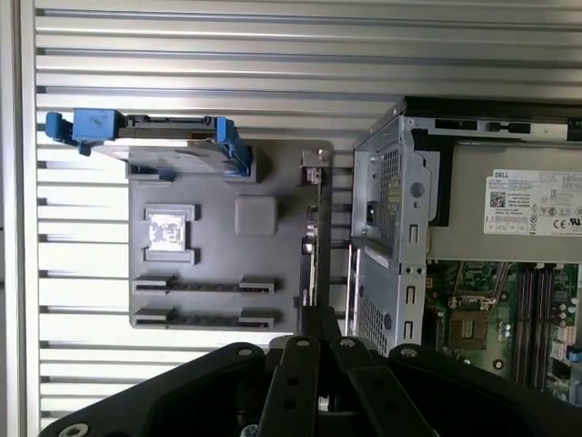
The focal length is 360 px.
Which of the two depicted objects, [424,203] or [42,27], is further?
[42,27]

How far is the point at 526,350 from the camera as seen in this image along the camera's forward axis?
1.258 feet

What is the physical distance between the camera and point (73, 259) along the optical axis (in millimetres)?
388

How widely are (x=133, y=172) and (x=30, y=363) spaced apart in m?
0.250

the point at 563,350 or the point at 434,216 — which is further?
the point at 563,350

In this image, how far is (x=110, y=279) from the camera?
38.9cm

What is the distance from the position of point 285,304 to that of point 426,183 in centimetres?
21.8

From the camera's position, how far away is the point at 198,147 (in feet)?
0.781

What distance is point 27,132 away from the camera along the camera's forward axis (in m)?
0.380

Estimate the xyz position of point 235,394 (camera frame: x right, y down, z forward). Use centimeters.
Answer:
(-1.6, 5.0, 10.3)

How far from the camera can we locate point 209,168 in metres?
0.333

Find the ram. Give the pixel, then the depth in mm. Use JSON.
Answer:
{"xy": [314, 237], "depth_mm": 314}

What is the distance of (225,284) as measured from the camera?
1.254ft

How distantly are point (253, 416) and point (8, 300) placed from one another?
0.408 metres

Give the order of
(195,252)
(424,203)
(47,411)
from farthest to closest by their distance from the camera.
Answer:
(47,411)
(195,252)
(424,203)

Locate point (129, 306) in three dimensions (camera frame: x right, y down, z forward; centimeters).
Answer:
(-17.4, 9.0, 38.4)

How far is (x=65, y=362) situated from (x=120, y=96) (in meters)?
0.299

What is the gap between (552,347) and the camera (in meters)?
0.385
